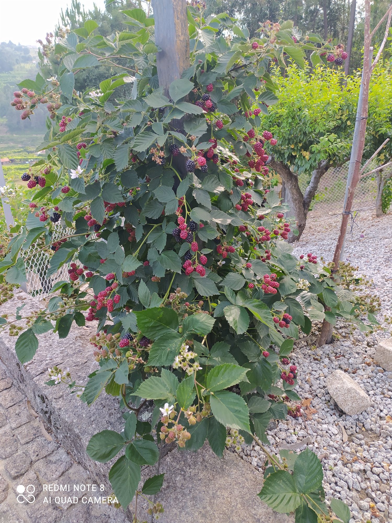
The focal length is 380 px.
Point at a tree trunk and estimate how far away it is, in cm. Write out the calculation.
Position in the image: (297, 193)
Edges: (295, 174), (297, 240)
Size in the image = √((297 - 295)² + (240 - 174)²) = 66 px
True size ≈ 83.4 cm
Distance from the camera = focal length × true size / size in the image = 380 × 83.4 / 66 = 480.2 cm
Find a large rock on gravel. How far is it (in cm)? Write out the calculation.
Position in the image: (347, 393)
Edges: (329, 374), (362, 410)
Size in the image = √((362 - 329)² + (410 - 374)²) = 49 px
True size ≈ 20.7 cm
Distance from the camera = focal length × true size / size in the image = 380 × 20.7 / 49 = 160.5 cm
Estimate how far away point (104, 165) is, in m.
1.205
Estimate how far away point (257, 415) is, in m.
1.304
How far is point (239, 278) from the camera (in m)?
1.221
